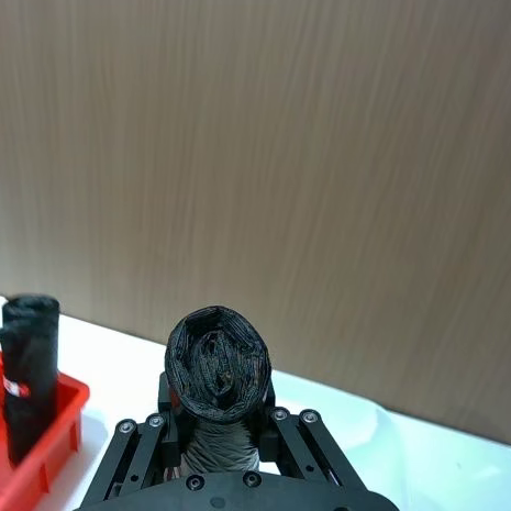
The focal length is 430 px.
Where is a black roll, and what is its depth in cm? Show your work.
Pixel: (26, 335)
Endpoints: (4, 378), (56, 380)
Apparent span = √((56 − 4)² + (380 − 378)²) = 52 px
Physical span ≈ 4.3 cm
Depth = focal length × physical span / apparent span = 430 × 4.3 / 52 = 35.6 cm
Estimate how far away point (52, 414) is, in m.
0.398
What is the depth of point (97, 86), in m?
0.459
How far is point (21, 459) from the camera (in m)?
0.398
